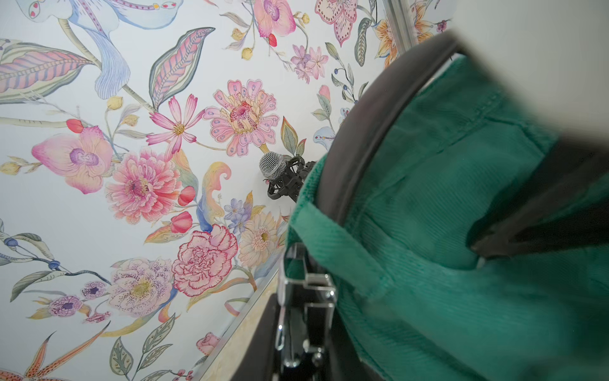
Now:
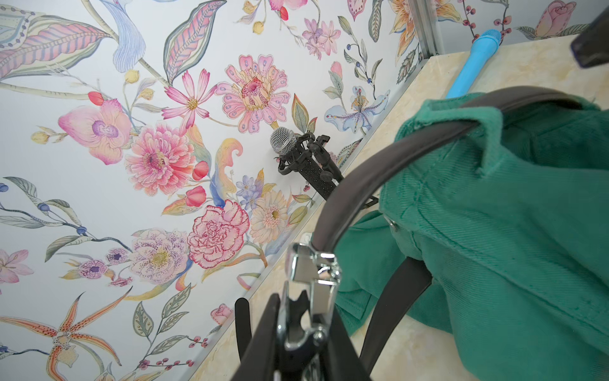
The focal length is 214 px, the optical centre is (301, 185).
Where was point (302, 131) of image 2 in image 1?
[291, 153]
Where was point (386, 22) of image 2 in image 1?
[371, 48]
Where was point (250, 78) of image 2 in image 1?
[239, 102]
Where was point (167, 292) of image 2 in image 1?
[149, 325]
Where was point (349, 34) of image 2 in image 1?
[336, 59]
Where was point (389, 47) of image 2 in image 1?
[374, 70]
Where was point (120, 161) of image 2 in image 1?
[100, 190]
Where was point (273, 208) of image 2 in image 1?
[262, 230]
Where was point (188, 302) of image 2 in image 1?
[172, 333]
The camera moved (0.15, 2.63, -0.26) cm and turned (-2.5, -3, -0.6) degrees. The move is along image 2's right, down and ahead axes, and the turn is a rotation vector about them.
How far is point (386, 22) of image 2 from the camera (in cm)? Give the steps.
Same point in image 1: (371, 48)
Lens distortion: small, but non-square pixels can throw off triangulation
Depth ≈ 55.4 cm
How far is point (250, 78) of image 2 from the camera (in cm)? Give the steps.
Same point in image 1: (239, 102)
Lens distortion: small, but non-square pixels can throw off triangulation
Depth ≈ 42.8 cm
